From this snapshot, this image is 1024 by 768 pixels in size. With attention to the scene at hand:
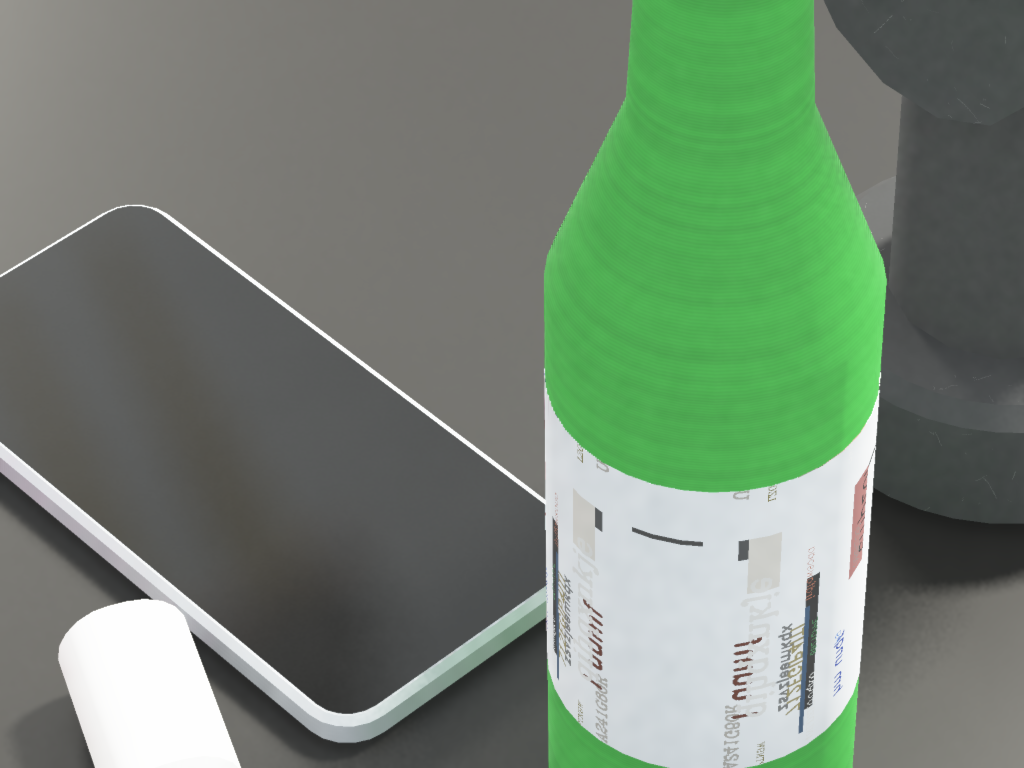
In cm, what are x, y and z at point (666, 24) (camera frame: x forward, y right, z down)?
(66.8, 2.5, -5.8)

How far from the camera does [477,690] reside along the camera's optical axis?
838 millimetres

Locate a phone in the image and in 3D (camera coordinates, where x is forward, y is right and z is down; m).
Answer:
(259, 476), at (0.870, -0.053, 0.020)

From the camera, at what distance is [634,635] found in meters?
0.75

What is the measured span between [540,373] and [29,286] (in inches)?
4.53

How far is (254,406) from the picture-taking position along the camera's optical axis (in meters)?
0.89

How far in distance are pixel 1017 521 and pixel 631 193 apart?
200 mm

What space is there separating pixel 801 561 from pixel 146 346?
21.3cm

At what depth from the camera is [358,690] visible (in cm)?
82.7

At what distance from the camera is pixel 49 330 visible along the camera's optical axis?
2.961 ft

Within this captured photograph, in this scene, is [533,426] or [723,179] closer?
[723,179]

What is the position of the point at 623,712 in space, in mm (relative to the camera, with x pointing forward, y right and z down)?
(765, 21, 61)

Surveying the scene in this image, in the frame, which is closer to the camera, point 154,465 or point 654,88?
point 654,88

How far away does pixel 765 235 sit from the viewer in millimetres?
690

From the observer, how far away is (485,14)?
3.251ft

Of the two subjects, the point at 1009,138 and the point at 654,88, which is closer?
the point at 654,88

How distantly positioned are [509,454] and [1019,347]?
0.11m

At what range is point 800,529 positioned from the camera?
72.9 cm
